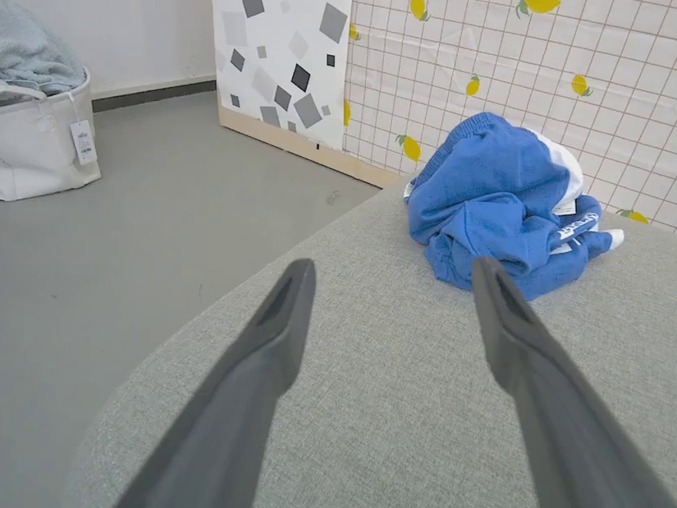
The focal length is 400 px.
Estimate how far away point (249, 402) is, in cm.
7.1
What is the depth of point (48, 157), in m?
1.005
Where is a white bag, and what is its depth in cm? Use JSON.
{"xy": [10, 137], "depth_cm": 93.6}
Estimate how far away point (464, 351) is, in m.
0.263
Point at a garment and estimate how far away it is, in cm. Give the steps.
Location: (505, 203)
Opposite edges: (450, 133), (553, 290)
Size in the image = √((553 - 450)² + (290 - 133)²) = 188 px
Physical size ≈ 15.2 cm
Depth = focal length × physical size / size in the image = 400 × 15.2 / 188 = 32.3 cm
